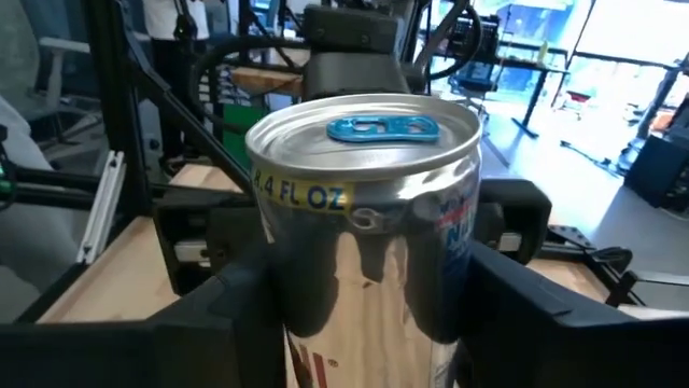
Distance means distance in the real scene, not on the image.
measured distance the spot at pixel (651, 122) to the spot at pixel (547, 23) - 1.4 m
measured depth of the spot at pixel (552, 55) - 3.8 m
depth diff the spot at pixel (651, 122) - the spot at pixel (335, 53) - 3.1 m
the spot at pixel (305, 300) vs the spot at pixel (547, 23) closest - the spot at pixel (305, 300)
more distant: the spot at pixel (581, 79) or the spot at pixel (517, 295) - the spot at pixel (581, 79)
